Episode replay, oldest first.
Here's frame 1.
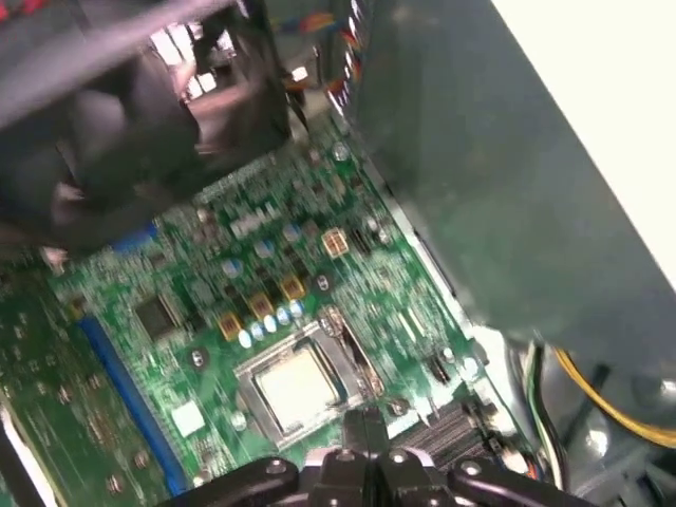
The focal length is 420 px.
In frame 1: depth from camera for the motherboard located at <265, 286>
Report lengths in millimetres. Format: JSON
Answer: {"value_mm": 218}
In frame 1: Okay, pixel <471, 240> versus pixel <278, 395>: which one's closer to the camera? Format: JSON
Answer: {"value": "pixel <471, 240>"}
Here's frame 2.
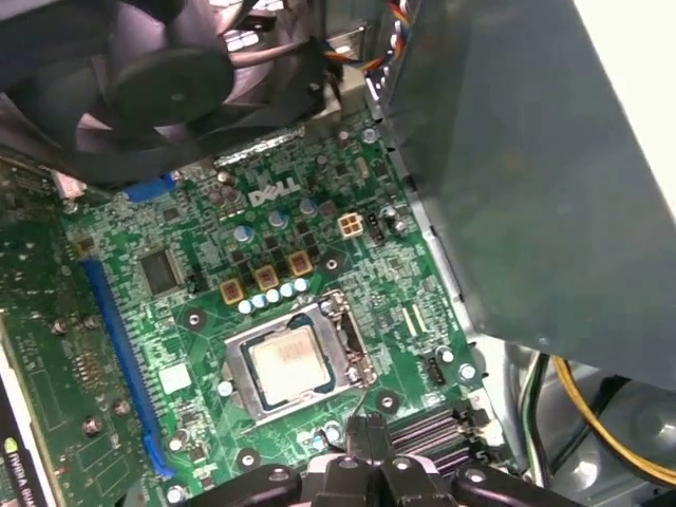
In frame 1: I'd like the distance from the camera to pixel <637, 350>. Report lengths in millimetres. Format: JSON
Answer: {"value_mm": 103}
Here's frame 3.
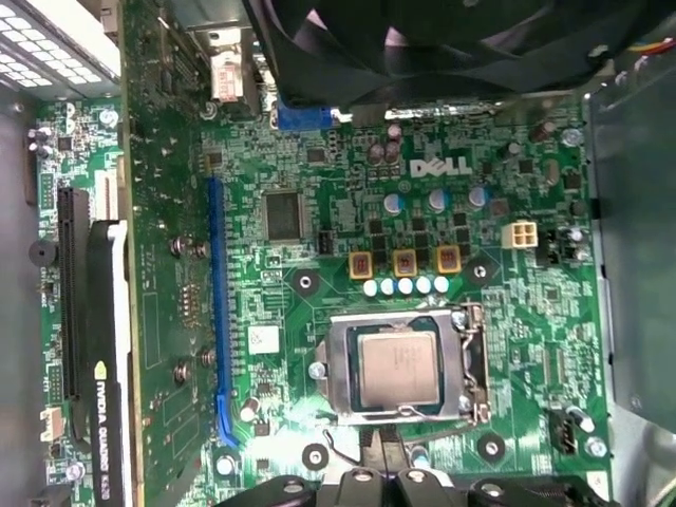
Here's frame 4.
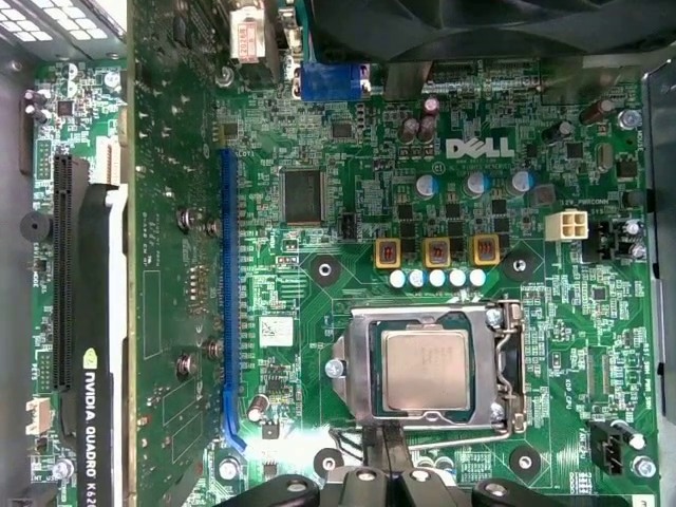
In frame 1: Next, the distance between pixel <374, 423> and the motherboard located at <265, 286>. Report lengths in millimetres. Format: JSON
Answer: {"value_mm": 100}
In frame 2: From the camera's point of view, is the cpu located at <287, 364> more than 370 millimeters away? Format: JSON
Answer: {"value": false}
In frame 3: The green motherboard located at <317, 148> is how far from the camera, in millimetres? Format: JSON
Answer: {"value_mm": 184}
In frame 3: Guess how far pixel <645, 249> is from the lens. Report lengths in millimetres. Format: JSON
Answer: {"value_mm": 160}
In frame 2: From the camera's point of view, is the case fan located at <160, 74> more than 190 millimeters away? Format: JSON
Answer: {"value": false}
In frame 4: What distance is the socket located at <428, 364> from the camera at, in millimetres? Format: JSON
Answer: {"value_mm": 156}
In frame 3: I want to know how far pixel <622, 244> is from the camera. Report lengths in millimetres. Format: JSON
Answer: {"value_mm": 173}
